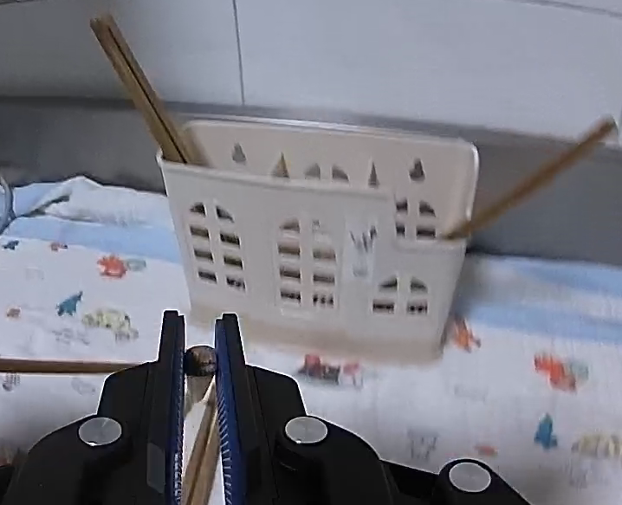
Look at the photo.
The distance from the camera to the spot at pixel 607,102 is 37.5 cm.
The actual distance between the spot at pixel 366,85 and the spot at pixel 15,90 is close to 37.3 cm.
The spot at pixel 585,192 lies at roughly 40.3 cm from the camera.
Subtracting the depth of the spot at pixel 281,501 from that of the spot at pixel 366,85 gives 34.2 cm.
From the lens, the spot at pixel 15,90 is about 49.1 cm away.
